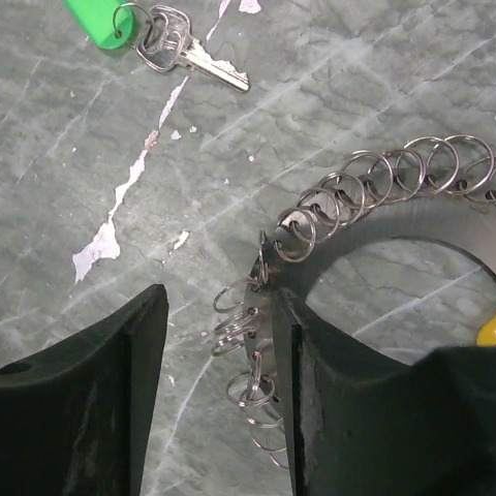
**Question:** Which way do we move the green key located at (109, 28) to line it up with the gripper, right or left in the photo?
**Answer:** right

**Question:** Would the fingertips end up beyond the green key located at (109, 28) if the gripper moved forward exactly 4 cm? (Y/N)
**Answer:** N

